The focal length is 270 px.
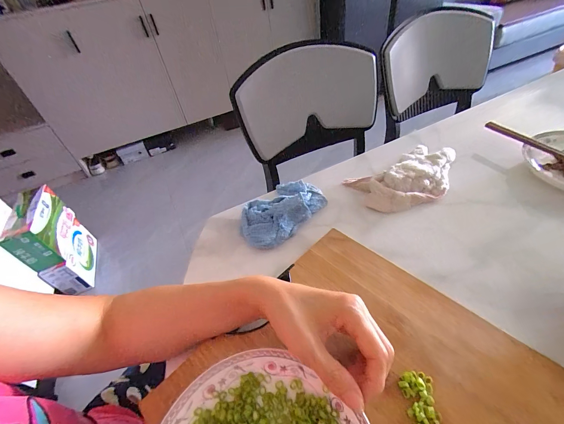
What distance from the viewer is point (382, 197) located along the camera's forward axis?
1.407ft

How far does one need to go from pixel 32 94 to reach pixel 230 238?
2110 mm

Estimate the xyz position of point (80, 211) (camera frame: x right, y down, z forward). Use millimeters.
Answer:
(-1414, -7, 1903)

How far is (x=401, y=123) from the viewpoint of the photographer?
0.870 m

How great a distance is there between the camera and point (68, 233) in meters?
1.309

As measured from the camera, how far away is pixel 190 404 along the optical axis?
0.236 metres

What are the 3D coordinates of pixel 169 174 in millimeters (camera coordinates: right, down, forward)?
(-897, -299, 2160)

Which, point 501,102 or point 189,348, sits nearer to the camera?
point 189,348

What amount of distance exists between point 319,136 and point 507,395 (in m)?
0.722

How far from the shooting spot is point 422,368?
252 mm

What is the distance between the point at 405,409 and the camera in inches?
9.07

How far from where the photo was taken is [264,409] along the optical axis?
23.6 cm

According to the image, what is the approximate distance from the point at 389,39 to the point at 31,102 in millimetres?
2133

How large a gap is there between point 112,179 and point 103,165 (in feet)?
0.389

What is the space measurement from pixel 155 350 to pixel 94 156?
214.7cm

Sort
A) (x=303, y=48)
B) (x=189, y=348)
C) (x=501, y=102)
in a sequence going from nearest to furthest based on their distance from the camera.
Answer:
(x=189, y=348) < (x=501, y=102) < (x=303, y=48)

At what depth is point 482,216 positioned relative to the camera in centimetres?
39.3

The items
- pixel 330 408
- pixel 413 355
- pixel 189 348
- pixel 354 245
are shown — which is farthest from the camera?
pixel 354 245

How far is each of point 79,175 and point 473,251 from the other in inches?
93.00

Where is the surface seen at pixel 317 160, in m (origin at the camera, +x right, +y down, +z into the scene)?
(0.110, -0.161, 0.845)

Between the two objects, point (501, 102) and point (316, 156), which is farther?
point (316, 156)

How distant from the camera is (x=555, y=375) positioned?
0.234 meters

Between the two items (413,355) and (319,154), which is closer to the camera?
(413,355)
